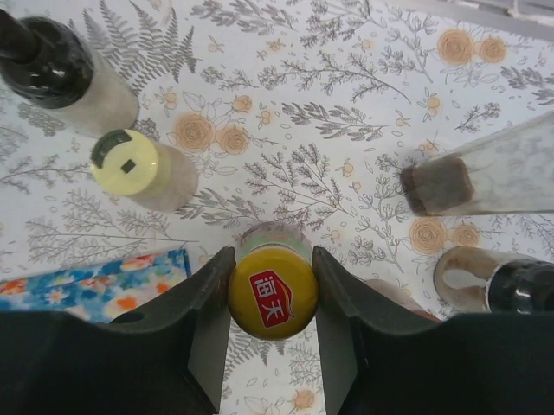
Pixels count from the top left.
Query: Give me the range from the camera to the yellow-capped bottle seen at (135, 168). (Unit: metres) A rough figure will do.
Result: It's about 0.23 m away.
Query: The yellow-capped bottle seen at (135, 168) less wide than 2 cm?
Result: no
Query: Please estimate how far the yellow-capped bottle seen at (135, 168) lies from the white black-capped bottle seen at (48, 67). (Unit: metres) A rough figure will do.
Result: ~0.09 m
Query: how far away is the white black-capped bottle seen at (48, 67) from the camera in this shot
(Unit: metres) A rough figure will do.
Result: The white black-capped bottle seen at (48, 67) sits about 0.22 m away.
